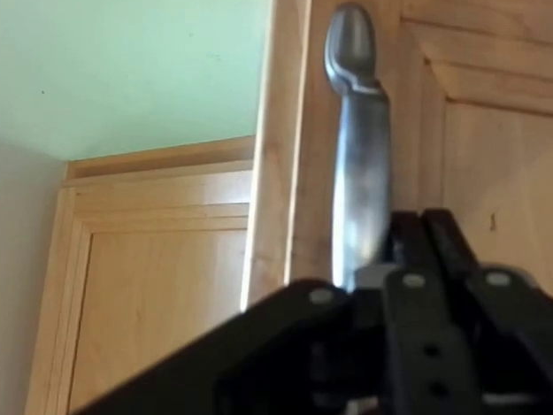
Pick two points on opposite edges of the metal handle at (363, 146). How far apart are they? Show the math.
Real size ≈ 1.3 cm
Edges: (337, 147), (391, 145)
Size in pixels = sqrt((391 - 337)^2 + (147 - 145)^2) = 54 px
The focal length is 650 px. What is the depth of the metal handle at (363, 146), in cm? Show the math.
Distance from the camera = focal length * real size / size in pixels = 650 * 1.3 / 54 = 15.6 cm
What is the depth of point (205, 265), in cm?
53.4
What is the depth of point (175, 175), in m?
0.569
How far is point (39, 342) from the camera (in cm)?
63.1
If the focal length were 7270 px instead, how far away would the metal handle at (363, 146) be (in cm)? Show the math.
Distance from the camera = focal length * real size / size in pixels = 7270 * 1.3 / 54 = 175.0 cm
